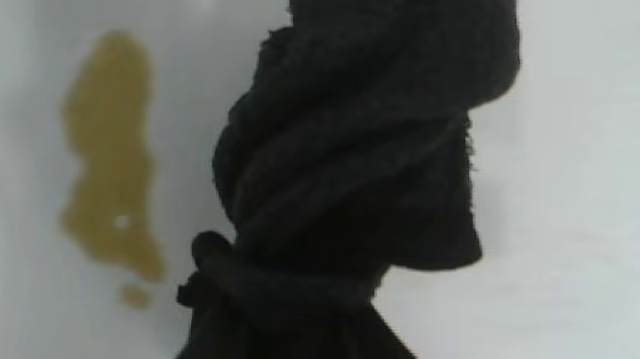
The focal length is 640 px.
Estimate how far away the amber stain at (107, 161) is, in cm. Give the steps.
Physical size ≈ 7.5 cm
Endpoints: (100, 38), (114, 263)
Size in the image = √((114 - 100)² + (263 - 38)²) = 225 px
Depth = focal length · physical size / size in the image = 640 · 7.5 / 225 = 21.3 cm
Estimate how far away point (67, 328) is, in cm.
22.2
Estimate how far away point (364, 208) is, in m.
0.12
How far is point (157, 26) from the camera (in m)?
0.20
